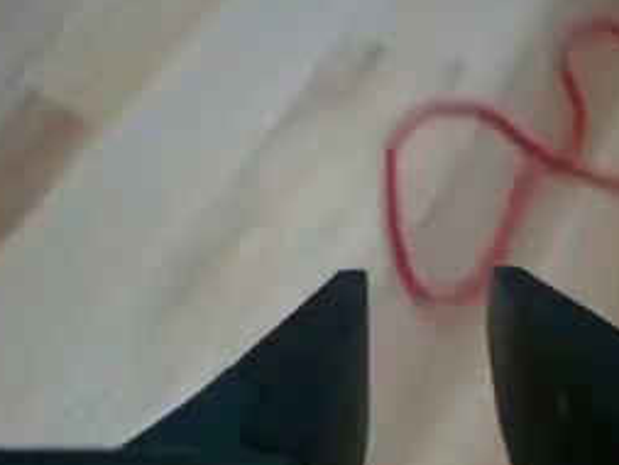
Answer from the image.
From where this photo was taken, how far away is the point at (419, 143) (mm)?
Estimated at 231 millimetres.
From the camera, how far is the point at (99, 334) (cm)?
21.3 centimetres or so.
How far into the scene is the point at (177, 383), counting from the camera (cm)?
Its depth is about 20.5 centimetres.
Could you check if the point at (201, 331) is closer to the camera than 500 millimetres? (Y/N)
Y
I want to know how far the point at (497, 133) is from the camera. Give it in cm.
Somewhere near 23.0 centimetres.
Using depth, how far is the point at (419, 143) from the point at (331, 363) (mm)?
Estimated: 162 millimetres.
